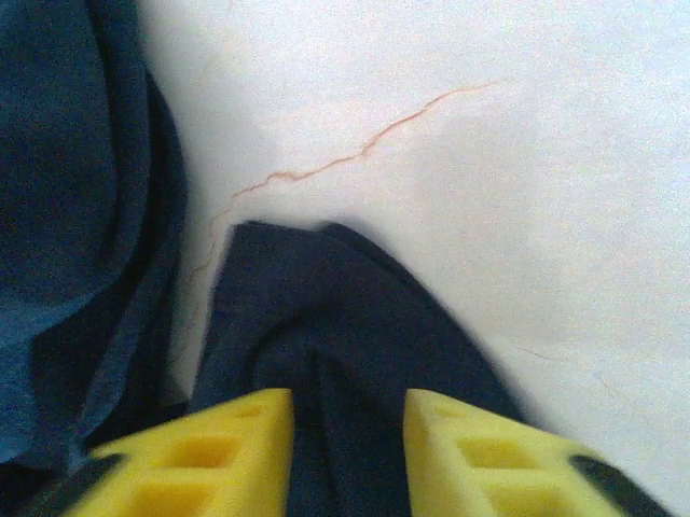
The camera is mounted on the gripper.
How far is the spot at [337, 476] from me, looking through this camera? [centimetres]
That's 10.3 cm.
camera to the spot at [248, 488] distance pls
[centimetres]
I'd estimate 5.7 cm.
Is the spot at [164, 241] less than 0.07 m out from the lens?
No.
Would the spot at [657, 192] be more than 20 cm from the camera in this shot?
No.
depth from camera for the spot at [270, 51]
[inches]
4.2 in from the camera.
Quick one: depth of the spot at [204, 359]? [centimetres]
Maybe 12.3 cm.
